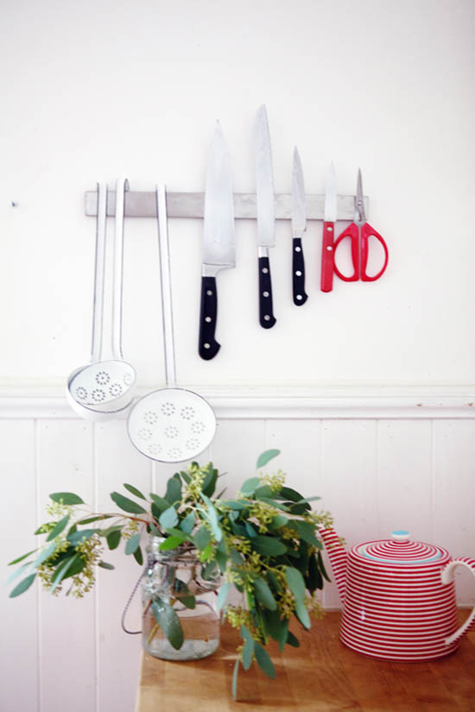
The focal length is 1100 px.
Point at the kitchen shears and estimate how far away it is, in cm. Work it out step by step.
Position in the image: (360, 242)
Opposite edges: (359, 169), (362, 280)
Apparent size = √((362 - 359)² + (280 - 169)²) = 111 px
True size ≈ 16.2 cm
Distance = focal length × true size / apparent size = 1100 × 16.2 / 111 = 160.5 cm
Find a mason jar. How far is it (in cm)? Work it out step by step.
Position in the image: (184, 600)
Opposite edges: (161, 538), (187, 659)
Apparent size = √((187 - 161)² + (659 - 538)²) = 124 px
True size ≈ 15.9 cm
Distance = focal length × true size / apparent size = 1100 × 15.9 / 124 = 141.0 cm
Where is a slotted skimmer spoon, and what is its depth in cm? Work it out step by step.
Position in the image: (171, 406)
Opposite edges: (161, 185), (174, 460)
Apparent size = √((174 - 161)² + (460 - 185)²) = 275 px
True size ≈ 38.5 cm
Distance = focal length × true size / apparent size = 1100 × 38.5 / 275 = 154.0 cm
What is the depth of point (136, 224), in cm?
158.4
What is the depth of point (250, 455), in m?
1.590
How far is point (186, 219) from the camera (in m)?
1.588
